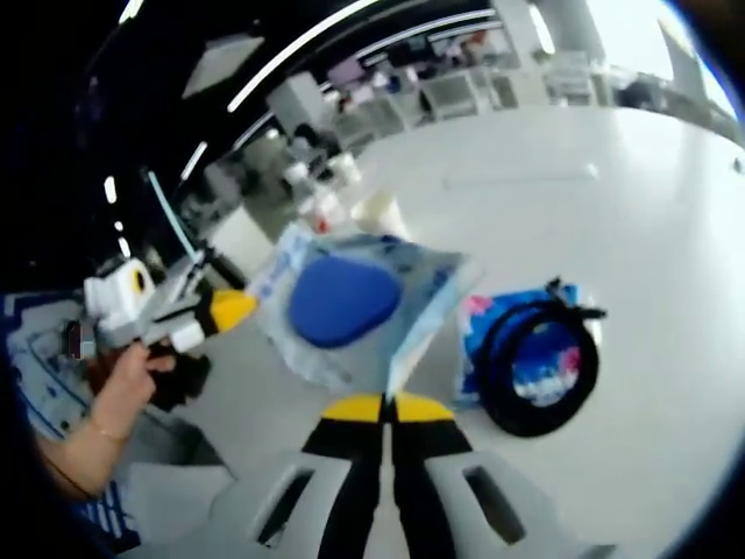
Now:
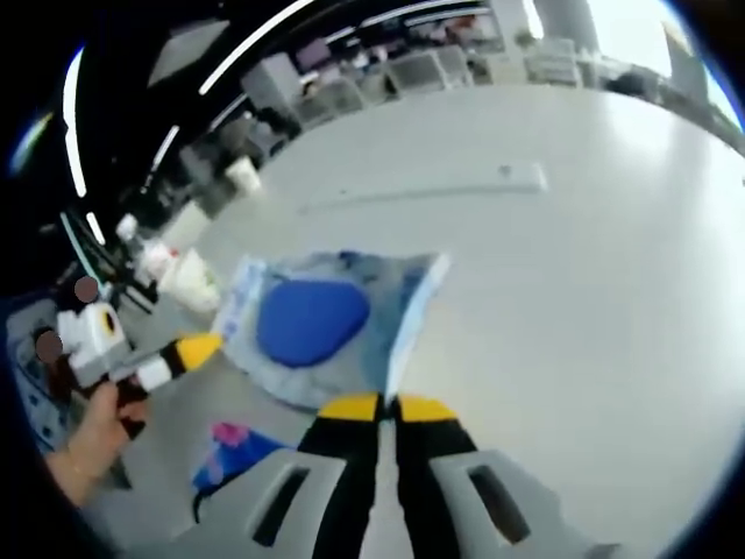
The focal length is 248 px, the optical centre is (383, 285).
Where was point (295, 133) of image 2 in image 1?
[333, 149]
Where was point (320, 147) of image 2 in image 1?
[412, 151]
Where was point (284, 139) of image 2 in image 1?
[322, 154]
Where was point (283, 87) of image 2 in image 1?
[309, 107]
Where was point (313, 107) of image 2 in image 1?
[350, 124]
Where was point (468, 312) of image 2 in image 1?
[584, 225]
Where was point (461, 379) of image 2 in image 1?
[593, 247]
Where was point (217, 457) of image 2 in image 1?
[472, 323]
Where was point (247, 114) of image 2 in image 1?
[272, 133]
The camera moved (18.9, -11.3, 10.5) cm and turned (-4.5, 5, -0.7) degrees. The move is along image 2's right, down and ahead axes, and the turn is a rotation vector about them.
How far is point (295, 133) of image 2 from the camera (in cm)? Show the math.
In image 1: (333, 149)
Lens distortion: too large to triangulate
Depth ≈ 237.2 cm
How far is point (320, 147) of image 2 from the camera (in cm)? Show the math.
In image 1: (412, 151)
Lens distortion: too large to triangulate
Depth ≈ 52.7 cm
